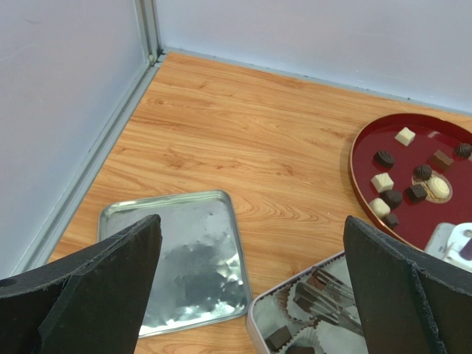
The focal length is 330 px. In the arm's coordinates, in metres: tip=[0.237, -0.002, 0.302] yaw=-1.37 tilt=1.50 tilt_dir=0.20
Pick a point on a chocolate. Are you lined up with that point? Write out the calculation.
Chocolate: at (391, 195)
Going straight down, the gripper lands at: (226, 345)
Error right in the picture: about 0.246 m
Error up in the picture: about 0.218 m
Picture right, in the arm's axes = (cos(yaw), sin(yaw)) = (cos(-1.37), sin(-1.37)) = (0.199, -0.980)
Picture up, in the arm's axes = (-sin(yaw), cos(yaw)) = (0.980, 0.199)
Move = error right * picture right + error up * picture up = 0.246 * (0.199, -0.980) + 0.218 * (0.980, 0.199) = (0.263, -0.198) m
Target = tip + move = (0.237, -0.002) + (0.263, -0.198) = (0.500, -0.200) m
Length of the move = sqrt(0.263^2 + (-0.198)^2) = 0.329 m
Lined up (within 0.02 m)? 0.329 >= 0.02, so no
